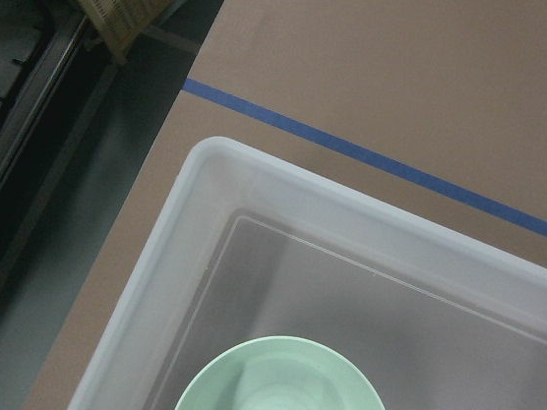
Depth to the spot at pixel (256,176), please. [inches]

9.2 in

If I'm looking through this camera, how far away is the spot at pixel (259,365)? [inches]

11.3 in

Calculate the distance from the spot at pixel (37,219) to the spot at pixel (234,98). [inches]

40.1 in

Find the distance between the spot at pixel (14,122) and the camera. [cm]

107.3 cm

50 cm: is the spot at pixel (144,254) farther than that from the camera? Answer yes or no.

no

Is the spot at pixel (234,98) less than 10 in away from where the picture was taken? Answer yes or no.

no

